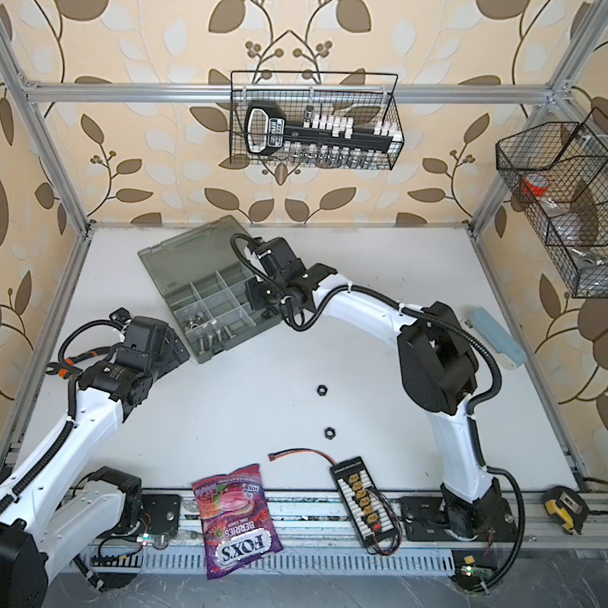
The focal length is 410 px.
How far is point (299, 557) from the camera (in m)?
0.719
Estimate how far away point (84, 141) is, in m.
1.048
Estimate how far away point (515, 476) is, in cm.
69.5
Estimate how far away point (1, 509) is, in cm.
41.3
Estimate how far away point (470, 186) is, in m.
1.148
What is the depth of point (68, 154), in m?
1.084
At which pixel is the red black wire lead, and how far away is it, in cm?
(271, 456), 82.3 cm
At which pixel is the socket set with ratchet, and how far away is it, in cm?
(311, 140), 86.1 cm
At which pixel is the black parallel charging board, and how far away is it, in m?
(369, 516), 0.736 m
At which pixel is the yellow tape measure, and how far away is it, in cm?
(557, 502), 74.5 cm
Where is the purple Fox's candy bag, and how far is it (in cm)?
(239, 528), 71.9 cm
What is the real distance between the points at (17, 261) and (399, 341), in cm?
85.0
